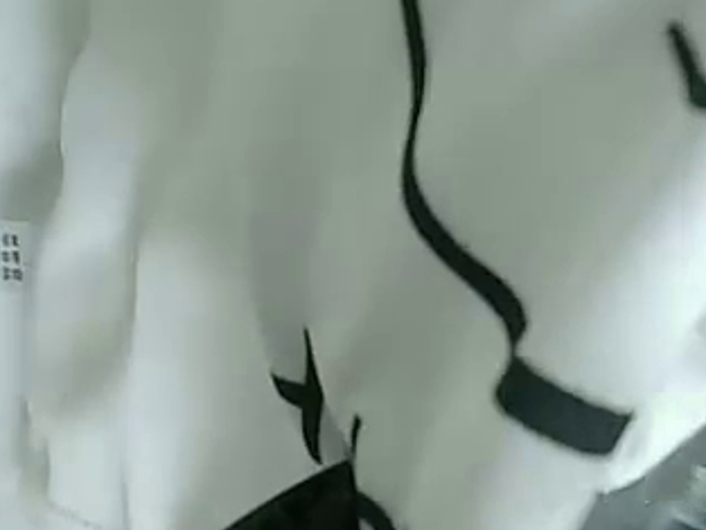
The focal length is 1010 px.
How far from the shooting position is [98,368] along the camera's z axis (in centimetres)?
20.6

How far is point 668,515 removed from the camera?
0.219 metres

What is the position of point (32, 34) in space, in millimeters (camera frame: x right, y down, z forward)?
(-60, -43, 203)

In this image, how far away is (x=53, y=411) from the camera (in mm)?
216

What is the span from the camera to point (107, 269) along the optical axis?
0.202 m

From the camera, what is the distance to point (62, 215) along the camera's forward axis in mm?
205

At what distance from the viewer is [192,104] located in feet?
0.602

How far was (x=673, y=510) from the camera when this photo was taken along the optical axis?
0.717 feet

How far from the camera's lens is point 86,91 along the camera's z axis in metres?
0.198

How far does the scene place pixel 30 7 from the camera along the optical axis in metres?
0.202
